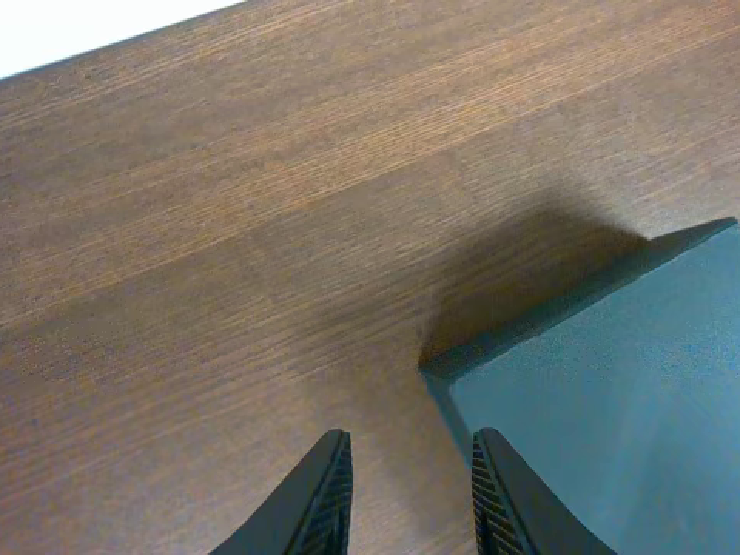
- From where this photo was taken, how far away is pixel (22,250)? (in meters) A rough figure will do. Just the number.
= 0.33
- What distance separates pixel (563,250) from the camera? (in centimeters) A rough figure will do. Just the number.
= 35
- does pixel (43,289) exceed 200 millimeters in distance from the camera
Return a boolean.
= true
